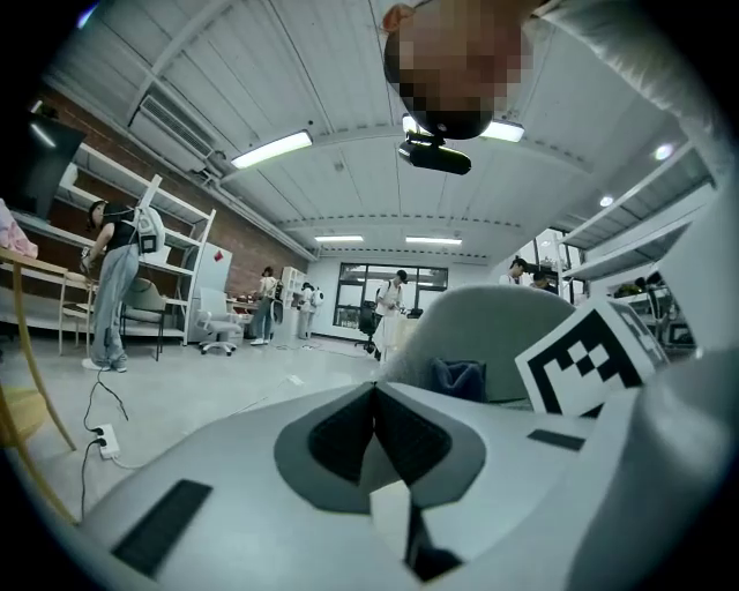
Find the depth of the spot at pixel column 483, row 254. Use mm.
Approximately 4468 millimetres.

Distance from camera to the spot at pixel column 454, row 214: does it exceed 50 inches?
yes

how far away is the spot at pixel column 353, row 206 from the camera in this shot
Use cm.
Approximately 319.9 centimetres.

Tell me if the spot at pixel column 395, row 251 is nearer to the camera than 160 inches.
no

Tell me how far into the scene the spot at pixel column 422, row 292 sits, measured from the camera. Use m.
Its depth is about 4.854 metres.

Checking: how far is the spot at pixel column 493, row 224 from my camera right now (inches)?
It's roughly 118.1 inches from the lens.

